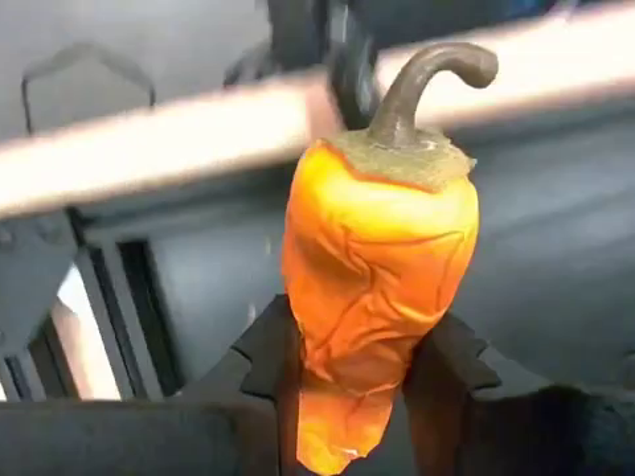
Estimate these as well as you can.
The depth of pixel (308, 433) is 9.7 cm.
The camera depth at the wrinkled orange toy pepper near (379, 286) is 7.4 cm.
Along the camera's viewing axis, pixel (158, 294) is 18.0 cm out.
The distance between the lens and pixel (434, 308) is 7.6 cm.
Taking pixel (450, 373) as the reference, pixel (512, 206) is farther away by 9.8 cm.
Between pixel (295, 411) and pixel (45, 280), the one that comes first in depth is pixel (295, 411).
